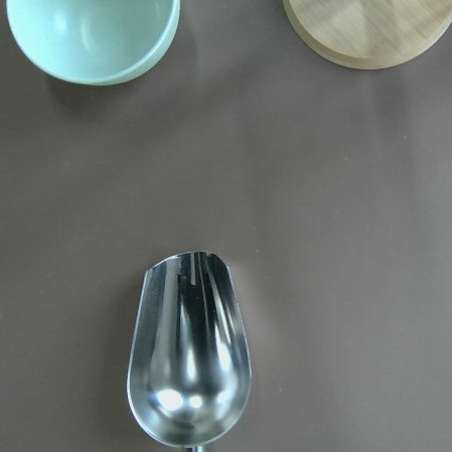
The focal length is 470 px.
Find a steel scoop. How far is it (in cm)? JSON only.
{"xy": [188, 373], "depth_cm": 35.2}
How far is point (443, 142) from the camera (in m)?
0.374
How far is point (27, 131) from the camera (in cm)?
39.9
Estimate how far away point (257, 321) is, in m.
0.383
